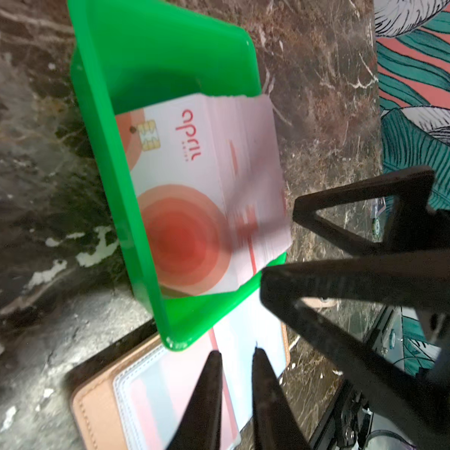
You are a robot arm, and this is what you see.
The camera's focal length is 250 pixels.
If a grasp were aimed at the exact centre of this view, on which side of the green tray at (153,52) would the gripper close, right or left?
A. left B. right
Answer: B. right
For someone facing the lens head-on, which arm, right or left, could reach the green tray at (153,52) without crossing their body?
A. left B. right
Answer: B. right
